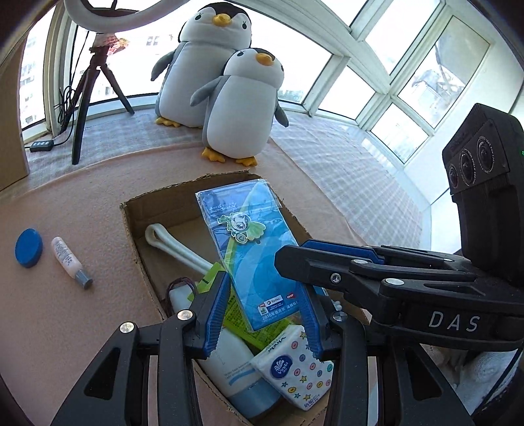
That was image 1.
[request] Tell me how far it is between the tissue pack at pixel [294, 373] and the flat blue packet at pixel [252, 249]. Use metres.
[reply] 0.120
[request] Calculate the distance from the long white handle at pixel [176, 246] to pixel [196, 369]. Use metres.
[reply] 0.120
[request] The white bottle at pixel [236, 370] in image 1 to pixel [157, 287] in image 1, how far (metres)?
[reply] 0.112
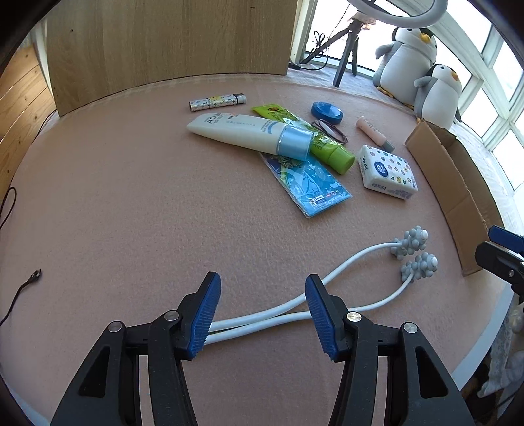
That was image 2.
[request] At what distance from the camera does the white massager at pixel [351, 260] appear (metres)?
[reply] 0.163
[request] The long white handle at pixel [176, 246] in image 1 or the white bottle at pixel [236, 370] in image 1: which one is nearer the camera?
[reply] white bottle
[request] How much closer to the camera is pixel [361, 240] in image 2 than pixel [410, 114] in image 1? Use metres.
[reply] 0.789
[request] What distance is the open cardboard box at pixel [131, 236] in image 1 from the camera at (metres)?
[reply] 0.145
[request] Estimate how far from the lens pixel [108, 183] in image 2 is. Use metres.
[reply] 0.174
